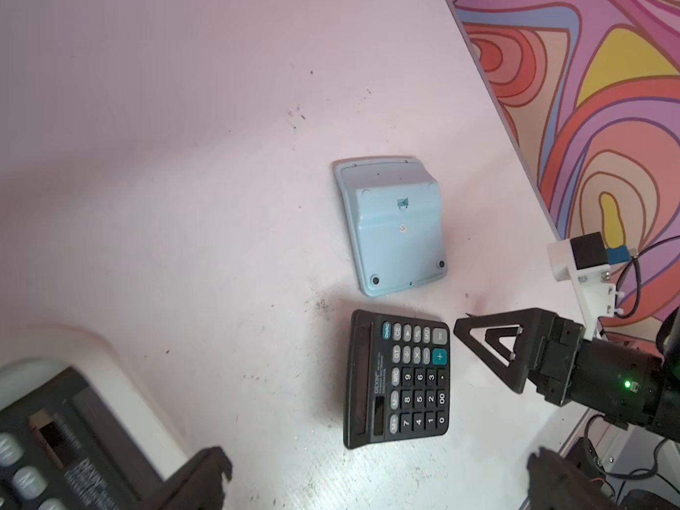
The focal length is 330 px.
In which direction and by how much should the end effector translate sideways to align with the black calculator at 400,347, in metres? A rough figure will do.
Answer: Maybe 0.03 metres right.
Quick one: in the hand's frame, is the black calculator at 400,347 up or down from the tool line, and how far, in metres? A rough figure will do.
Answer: It's 0.13 metres down in the gripper's frame.
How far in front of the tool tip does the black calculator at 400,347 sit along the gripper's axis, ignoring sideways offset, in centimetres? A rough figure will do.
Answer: Something like 22 centimetres.
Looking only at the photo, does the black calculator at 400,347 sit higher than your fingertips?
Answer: Yes.
